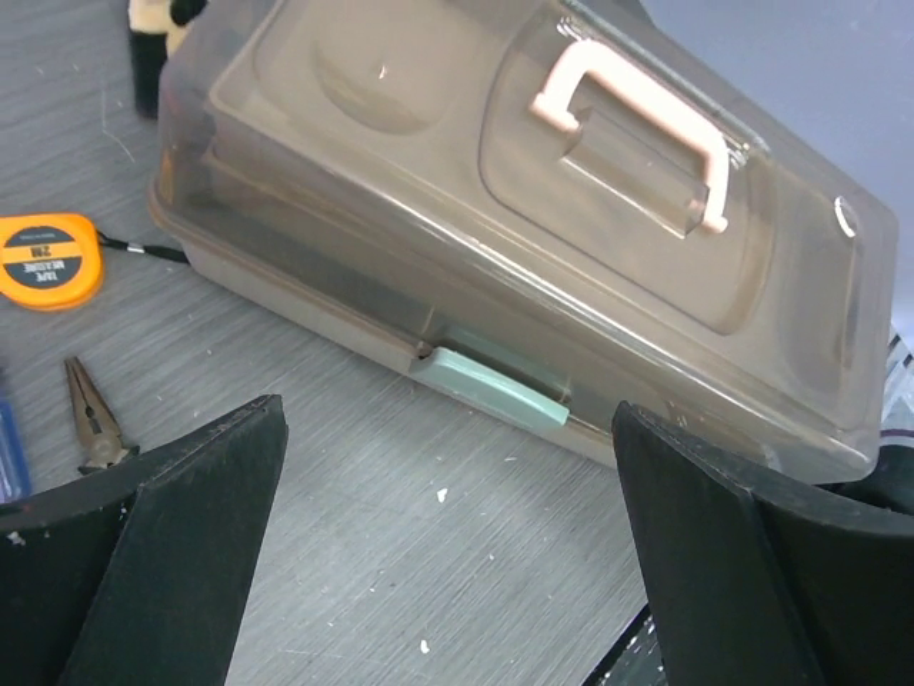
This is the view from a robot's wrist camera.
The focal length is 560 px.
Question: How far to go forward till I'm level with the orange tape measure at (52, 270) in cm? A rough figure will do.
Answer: 17 cm.

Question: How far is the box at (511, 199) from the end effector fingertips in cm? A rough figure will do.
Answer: 13 cm.

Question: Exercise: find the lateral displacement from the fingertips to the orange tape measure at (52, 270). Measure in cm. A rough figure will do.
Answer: 25 cm to the left.

